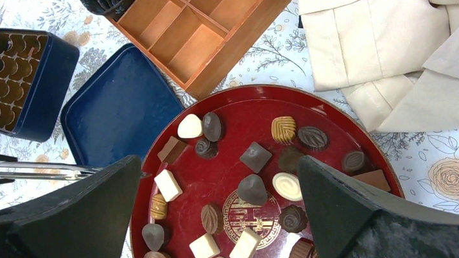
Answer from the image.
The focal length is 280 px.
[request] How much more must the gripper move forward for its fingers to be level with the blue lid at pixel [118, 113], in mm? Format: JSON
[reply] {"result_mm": 211}
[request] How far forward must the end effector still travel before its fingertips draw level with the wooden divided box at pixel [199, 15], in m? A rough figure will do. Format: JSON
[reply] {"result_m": 0.26}
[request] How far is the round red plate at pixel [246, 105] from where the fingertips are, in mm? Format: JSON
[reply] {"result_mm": 205}
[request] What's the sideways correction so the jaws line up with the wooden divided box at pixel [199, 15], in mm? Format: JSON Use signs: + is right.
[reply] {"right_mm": -26}
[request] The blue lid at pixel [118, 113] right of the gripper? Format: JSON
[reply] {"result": false}
